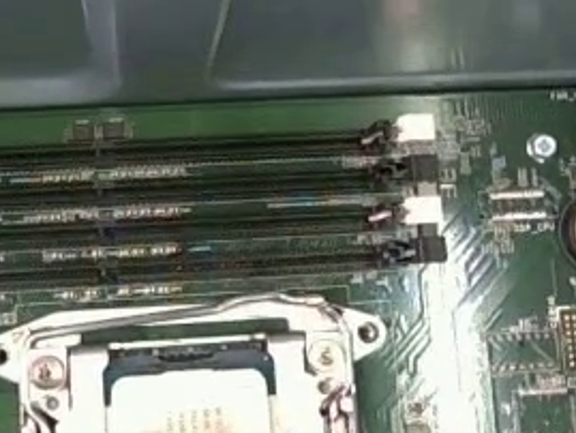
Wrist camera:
* **further back: the spot at (x=369, y=24) or the green board located at (x=527, y=401):** The green board located at (x=527, y=401)
* **camera-to-silvery cover located at (x=339, y=431) distance:** 8.4 inches
* **distance from camera to the spot at (x=65, y=292):** 8.3 inches
* **the spot at (x=332, y=7) distance from viewpoint:** 6.8 inches
* **the spot at (x=470, y=211) depth from viewpoint:** 9.2 inches
* **the spot at (x=538, y=309) depth from viewpoint:** 9.2 inches
* **camera range to the spot at (x=390, y=423):** 8.7 inches
* **true distance the green board located at (x=527, y=401) to the spot at (x=566, y=271):** 1.4 inches
